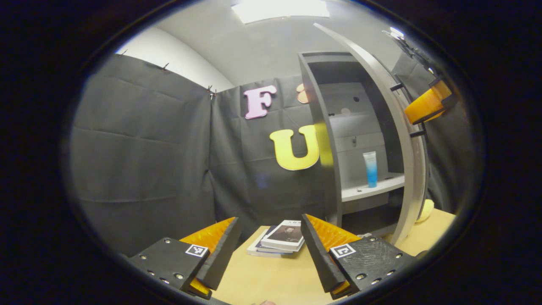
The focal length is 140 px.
Tell me how far into the scene the light shelf located at x=373, y=189 sits, measured from the camera.
[1] 13 inches
[2] 8 inches
[3] 22 inches
[4] 37 inches

1

closest to cam between the point at x=201, y=179 and the point at x=236, y=135?
[1] the point at x=201, y=179
[2] the point at x=236, y=135

1

Say whether the point at x=181, y=133 sits closer to the lens than the point at x=319, y=81 does.
[1] Yes
[2] No

2

